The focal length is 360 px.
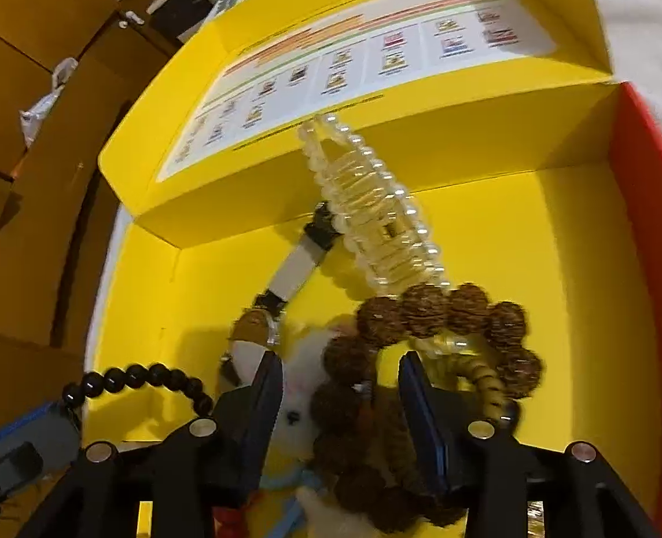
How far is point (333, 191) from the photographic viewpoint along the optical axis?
0.150m

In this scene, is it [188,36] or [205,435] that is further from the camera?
[188,36]

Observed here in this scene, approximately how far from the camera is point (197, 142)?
0.813 feet

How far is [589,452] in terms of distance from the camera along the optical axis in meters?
0.059

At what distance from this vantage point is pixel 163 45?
1.185 meters

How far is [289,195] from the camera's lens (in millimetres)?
207

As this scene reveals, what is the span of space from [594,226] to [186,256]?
28.1 cm

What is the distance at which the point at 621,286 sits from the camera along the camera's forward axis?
0.116 metres

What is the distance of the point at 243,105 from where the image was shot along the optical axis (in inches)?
9.38

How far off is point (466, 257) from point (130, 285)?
0.233 meters

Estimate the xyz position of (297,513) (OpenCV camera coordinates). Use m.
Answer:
(-0.016, 0.114, 0.139)

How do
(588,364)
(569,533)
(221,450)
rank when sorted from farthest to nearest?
(588,364) → (221,450) → (569,533)

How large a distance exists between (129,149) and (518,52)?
27.5 centimetres

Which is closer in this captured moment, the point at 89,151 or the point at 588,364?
the point at 588,364

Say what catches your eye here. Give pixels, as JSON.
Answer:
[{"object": "brown rudraksha bead bracelet", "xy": [424, 306]}, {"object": "white fluffy charm", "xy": [305, 381]}]

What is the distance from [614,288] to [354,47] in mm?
208

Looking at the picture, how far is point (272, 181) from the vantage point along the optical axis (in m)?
0.197

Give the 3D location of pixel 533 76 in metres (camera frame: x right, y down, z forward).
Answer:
(0.087, -0.083, 0.120)
